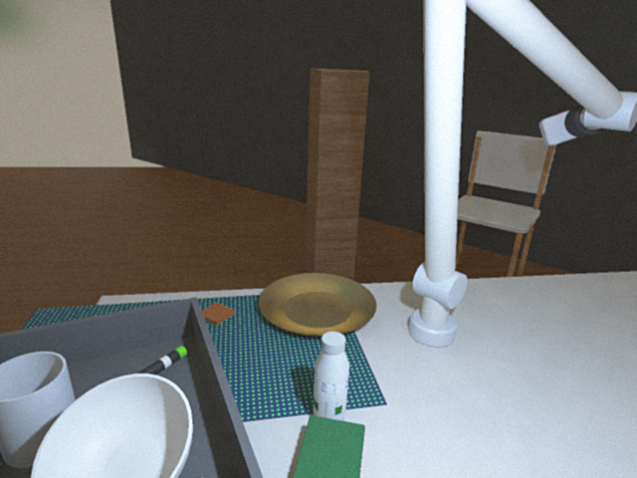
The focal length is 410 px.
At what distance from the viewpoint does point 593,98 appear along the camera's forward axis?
26.76 inches

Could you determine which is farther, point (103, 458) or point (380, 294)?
point (380, 294)

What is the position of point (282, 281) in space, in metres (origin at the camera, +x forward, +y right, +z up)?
(0.908, -0.080, -0.093)

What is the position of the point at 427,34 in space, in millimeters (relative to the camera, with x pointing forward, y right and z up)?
(519, 137, 256)

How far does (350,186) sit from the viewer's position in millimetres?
2091

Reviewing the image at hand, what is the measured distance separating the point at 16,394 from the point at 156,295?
0.360 m

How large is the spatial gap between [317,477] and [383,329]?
366 millimetres

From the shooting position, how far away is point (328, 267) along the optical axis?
2251 millimetres

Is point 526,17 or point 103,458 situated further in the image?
point 526,17

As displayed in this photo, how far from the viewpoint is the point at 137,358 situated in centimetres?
68.7

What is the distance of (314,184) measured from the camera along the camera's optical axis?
7.120 ft

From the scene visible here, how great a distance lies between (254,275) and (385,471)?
202.1 cm

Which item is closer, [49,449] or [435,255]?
[49,449]

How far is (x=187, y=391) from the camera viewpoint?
2.035 feet

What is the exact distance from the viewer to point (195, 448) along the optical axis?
0.530 meters

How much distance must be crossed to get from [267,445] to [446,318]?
1.262ft

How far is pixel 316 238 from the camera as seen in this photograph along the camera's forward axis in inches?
85.52

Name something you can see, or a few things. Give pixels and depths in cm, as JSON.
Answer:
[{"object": "tile", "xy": [217, 314], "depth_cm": 80.2}, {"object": "bottle", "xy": [331, 377], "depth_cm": 53.1}, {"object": "plate", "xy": [318, 304], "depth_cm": 85.8}, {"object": "mug", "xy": [34, 408], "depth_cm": 47.4}]
